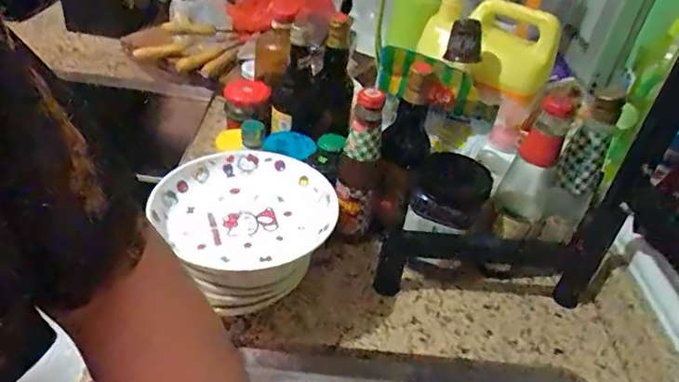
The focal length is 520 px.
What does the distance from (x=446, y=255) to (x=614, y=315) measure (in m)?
0.219

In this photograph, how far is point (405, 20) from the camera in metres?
0.917

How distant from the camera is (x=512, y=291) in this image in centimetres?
68.1

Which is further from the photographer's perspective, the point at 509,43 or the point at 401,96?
the point at 509,43

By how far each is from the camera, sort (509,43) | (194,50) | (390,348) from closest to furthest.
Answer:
(390,348) < (509,43) < (194,50)

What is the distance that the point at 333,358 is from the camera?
1.960 ft

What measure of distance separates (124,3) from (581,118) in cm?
92.8

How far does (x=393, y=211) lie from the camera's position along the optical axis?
664mm

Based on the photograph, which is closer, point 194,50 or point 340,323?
point 340,323

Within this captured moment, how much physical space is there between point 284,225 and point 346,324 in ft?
0.449

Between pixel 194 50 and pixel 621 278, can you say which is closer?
pixel 621 278

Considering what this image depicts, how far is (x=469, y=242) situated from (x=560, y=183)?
0.447 ft

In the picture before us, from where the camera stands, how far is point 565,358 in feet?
2.010

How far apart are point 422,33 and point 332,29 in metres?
0.194

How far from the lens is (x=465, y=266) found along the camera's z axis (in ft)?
2.144

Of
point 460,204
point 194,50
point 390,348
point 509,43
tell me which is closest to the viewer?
point 390,348

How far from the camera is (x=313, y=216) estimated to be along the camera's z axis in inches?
23.27

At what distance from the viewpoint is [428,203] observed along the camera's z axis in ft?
2.103

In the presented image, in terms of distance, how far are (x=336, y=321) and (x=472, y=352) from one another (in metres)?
0.159

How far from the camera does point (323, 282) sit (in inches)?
25.65

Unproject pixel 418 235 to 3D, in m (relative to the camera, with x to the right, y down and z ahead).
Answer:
(0.098, 0.055, 0.650)

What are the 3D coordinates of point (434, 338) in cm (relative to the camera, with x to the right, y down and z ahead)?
(11.0, 17.1, 60.4)

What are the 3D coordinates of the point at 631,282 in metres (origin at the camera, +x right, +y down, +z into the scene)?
(0.350, 0.110, 0.626)
